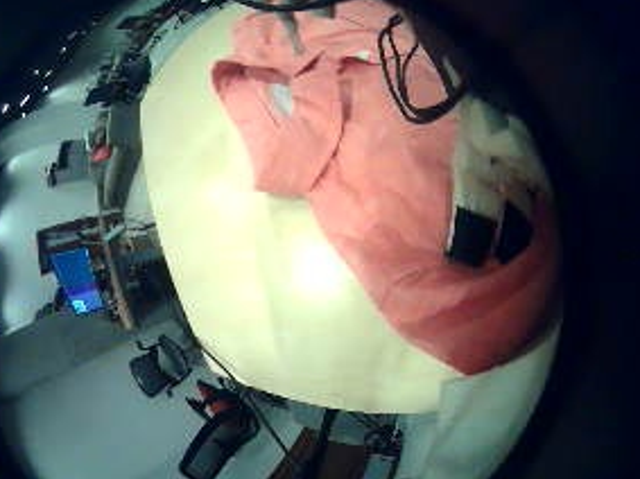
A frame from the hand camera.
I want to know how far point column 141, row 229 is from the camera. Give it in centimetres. About 87.0cm from the camera.
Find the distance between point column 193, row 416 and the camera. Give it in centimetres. Looks like 64.7cm.
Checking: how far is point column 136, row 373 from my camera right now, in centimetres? Looks like 56.5cm.
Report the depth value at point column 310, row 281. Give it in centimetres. Roughly 15.1cm.
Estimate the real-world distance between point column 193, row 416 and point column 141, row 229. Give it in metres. Estimated: 1.788m.
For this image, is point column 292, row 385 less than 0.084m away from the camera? nope
